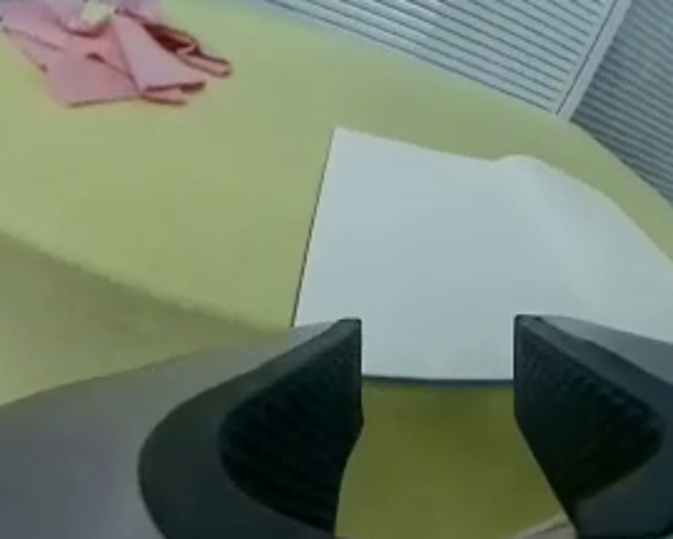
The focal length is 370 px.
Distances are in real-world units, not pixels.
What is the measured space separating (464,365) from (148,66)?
269 mm

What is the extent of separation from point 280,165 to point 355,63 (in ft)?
0.98

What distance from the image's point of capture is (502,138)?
0.39 meters

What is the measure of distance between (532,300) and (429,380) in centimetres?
7.7

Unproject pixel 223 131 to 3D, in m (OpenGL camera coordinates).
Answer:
(-0.074, 0.082, -0.229)

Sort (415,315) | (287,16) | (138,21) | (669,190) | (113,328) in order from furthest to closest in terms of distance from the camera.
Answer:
(669,190) → (287,16) → (138,21) → (415,315) → (113,328)

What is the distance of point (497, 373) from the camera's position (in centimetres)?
14.7

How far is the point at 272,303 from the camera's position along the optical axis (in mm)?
153

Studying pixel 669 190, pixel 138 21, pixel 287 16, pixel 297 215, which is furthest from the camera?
pixel 669 190

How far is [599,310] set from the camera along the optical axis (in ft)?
0.59

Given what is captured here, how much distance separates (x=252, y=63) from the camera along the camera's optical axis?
0.33m

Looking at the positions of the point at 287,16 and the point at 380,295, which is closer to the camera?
the point at 380,295

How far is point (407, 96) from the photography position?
15.54 inches

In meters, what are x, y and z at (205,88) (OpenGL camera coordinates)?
(-0.104, 0.127, -0.263)

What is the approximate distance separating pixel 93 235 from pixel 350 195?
127 mm

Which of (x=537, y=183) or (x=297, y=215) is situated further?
(x=537, y=183)

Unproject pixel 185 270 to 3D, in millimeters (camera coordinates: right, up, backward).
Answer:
(-58, -2, -151)

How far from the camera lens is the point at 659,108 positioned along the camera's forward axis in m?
0.60

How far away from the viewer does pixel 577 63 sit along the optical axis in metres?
0.55

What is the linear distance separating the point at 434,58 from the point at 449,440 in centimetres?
63.0

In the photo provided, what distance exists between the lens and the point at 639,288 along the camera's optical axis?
0.20m

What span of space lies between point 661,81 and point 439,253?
83.7cm

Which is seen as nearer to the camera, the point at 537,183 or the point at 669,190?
the point at 537,183
